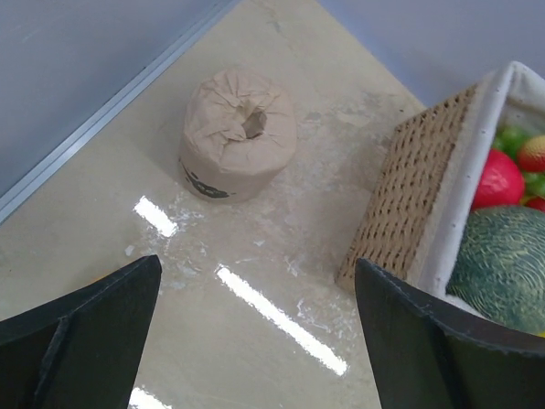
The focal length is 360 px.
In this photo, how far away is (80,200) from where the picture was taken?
1.220ft

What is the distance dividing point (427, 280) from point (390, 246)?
0.290 feet

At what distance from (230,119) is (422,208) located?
0.203 metres

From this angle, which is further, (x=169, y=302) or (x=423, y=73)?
(x=423, y=73)

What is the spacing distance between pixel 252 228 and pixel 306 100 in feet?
0.609

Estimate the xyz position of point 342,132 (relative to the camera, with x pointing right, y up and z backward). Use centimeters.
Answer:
(9.4, 9.7, -47.9)

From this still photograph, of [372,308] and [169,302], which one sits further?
[169,302]

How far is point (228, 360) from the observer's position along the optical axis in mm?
388

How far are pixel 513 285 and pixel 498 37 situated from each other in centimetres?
29.7

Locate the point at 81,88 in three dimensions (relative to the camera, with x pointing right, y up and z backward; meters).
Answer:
(-0.190, 0.115, -0.354)

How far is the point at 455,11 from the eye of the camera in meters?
0.416

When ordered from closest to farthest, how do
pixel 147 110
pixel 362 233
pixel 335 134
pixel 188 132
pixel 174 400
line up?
1. pixel 188 132
2. pixel 174 400
3. pixel 147 110
4. pixel 362 233
5. pixel 335 134

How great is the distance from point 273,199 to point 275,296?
0.380 ft

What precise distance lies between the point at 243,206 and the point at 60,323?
34.2 centimetres

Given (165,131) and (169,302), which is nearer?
(169,302)

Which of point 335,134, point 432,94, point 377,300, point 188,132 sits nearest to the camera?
point 377,300

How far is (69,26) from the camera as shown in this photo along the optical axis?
285 mm

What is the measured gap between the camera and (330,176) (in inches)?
18.18

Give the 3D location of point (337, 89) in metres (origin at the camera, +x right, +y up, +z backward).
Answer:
(0.090, 0.158, -0.488)

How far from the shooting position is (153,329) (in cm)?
37.1

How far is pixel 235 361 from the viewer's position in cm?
39.0

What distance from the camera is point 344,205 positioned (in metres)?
0.461

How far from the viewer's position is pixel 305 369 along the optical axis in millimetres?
411
